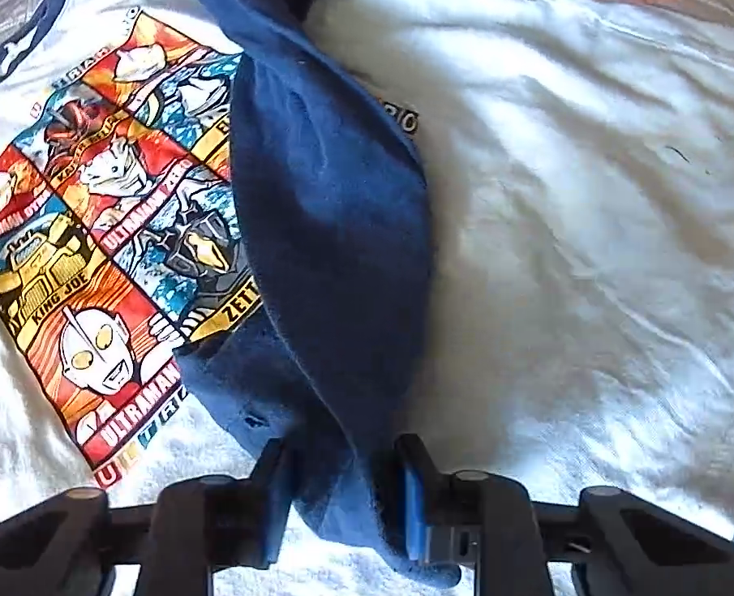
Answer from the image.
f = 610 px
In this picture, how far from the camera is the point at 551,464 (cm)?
16.2 cm.
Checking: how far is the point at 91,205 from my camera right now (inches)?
9.7 in.
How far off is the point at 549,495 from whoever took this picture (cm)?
15.8 cm.
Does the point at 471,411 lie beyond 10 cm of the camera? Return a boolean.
True
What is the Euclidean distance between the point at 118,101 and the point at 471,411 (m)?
0.236 m.
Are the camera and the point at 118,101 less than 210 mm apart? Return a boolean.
False
